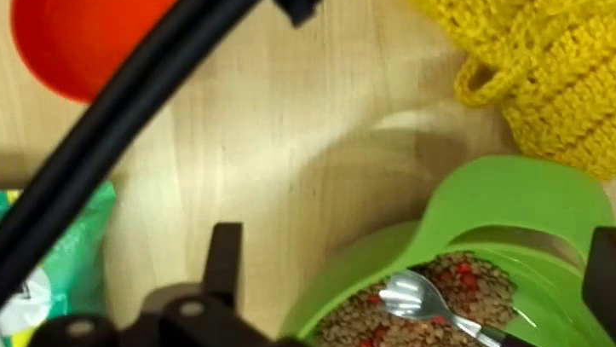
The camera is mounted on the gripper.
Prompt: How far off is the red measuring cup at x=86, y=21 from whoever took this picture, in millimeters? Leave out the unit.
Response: 303

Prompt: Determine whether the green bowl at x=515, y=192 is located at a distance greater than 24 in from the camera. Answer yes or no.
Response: no

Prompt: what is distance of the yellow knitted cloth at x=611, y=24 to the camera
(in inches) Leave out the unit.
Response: 12.1

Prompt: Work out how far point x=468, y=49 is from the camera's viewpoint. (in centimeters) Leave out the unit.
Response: 29.6

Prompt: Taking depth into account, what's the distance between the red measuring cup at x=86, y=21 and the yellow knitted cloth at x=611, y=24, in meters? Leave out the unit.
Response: 0.255

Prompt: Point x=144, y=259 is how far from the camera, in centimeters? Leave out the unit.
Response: 36.1

